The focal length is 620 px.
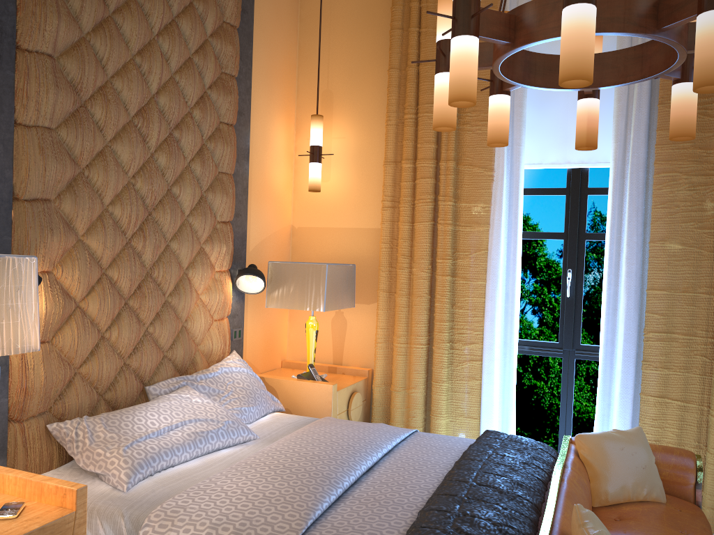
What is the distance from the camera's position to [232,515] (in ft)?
7.00

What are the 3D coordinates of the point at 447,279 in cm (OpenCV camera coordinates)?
(59, -1, 400)

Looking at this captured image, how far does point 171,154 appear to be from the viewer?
320 cm

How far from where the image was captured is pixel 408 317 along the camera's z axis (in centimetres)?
412

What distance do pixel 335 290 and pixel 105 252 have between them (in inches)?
59.2

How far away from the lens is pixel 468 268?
4008 millimetres

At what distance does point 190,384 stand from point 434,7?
281 cm

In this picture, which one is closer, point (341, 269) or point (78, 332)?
point (78, 332)

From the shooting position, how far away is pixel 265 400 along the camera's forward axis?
353 cm

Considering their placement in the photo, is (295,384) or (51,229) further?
(295,384)

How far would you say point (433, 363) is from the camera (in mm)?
4050

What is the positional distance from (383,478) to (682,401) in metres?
2.04

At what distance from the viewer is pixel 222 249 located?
12.0ft

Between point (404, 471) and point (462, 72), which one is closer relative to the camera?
point (462, 72)

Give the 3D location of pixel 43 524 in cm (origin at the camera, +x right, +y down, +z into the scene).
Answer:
(-93, 73, 184)

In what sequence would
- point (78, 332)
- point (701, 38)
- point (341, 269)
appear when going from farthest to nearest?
1. point (341, 269)
2. point (78, 332)
3. point (701, 38)

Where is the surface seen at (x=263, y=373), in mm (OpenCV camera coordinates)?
(-659, 656, 4375)

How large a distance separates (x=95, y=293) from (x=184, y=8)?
1614mm

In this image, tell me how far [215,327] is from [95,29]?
5.60ft

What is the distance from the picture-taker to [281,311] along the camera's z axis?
4.57m

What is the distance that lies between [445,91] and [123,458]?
1.87 m

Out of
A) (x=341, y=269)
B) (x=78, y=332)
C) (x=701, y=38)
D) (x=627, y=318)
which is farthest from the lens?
(x=341, y=269)

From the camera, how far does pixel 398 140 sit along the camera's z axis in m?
4.17
